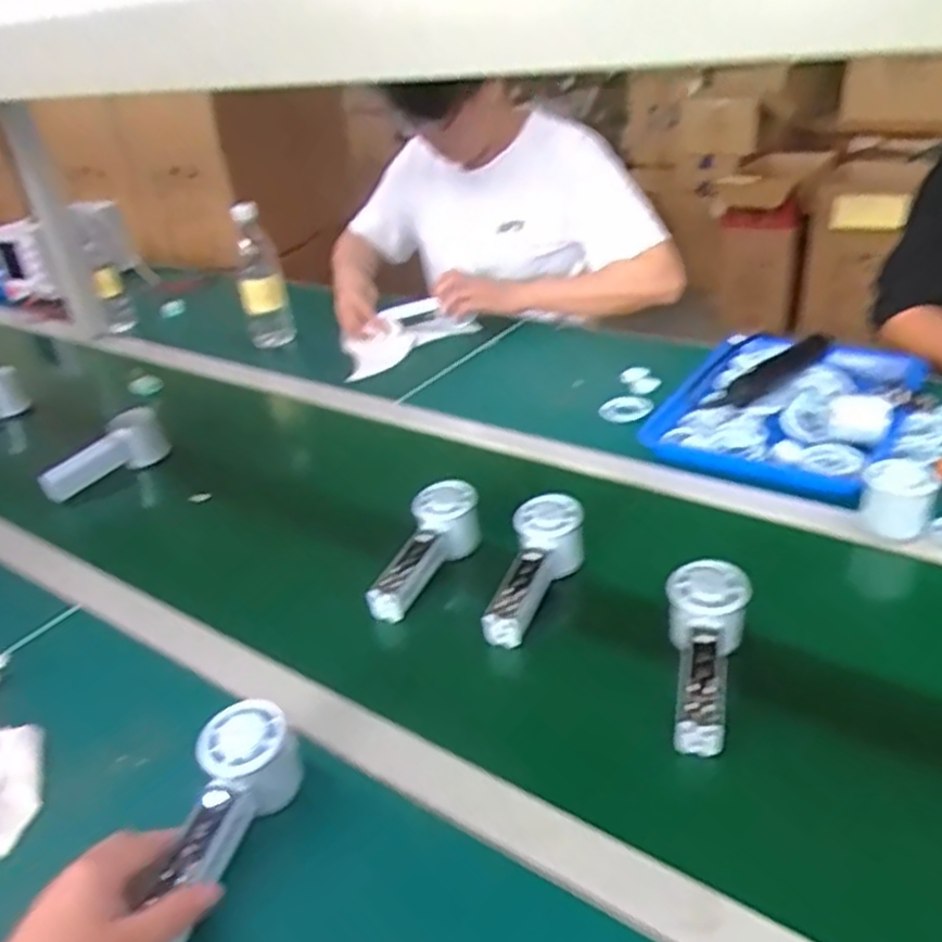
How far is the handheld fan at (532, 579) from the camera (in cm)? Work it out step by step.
Edge pixels: (562, 493), (514, 649)
True span ≈ 14.7 cm
Span in the image = √((562 - 514)² + (649 - 493)²) = 163 px
Focal length ≈ 800 px
Depth = focal length × true span / span in the image = 800 × 14.7 / 163 = 72.1 cm
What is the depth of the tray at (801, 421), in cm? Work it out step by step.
Edge pixels: (682, 382), (908, 434)
True span ≈ 27.6 cm
Span in the image = √((908 - 682)² + (434 - 382)²) = 232 px
Depth = focal length × true span / span in the image = 800 × 27.6 / 232 = 95.2 cm
